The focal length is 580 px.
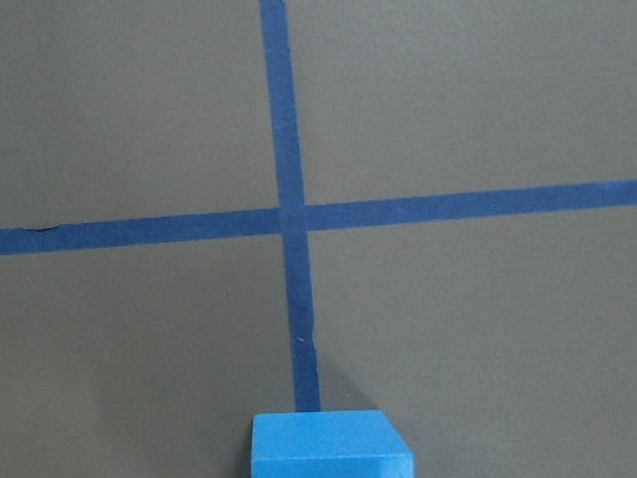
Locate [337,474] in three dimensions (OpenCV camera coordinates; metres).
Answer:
(0.006, 0.072, 0.174)

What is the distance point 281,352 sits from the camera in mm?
225

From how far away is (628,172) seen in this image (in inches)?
9.36

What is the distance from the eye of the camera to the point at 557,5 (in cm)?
23.6

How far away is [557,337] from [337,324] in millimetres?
89

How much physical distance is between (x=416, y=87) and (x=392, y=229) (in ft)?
0.185

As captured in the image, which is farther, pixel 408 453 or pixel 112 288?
pixel 112 288

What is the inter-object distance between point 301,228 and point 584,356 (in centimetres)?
12.5

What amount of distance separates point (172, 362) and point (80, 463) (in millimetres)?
53

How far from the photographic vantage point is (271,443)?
0.188 meters

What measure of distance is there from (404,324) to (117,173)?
0.414 feet

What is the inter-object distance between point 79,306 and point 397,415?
131 millimetres

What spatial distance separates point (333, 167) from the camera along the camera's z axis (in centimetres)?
22.7

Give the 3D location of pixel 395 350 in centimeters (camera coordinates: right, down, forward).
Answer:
(3.0, 4.4, 22.9)

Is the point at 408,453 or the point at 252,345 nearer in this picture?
the point at 408,453

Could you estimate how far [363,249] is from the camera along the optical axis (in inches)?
8.98

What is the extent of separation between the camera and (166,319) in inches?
8.71

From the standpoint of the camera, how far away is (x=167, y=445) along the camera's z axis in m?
0.221

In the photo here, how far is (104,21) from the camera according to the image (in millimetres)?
220

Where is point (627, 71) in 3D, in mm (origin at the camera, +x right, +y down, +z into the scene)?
(123, -66, 238)

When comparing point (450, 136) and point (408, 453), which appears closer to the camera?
point (408, 453)
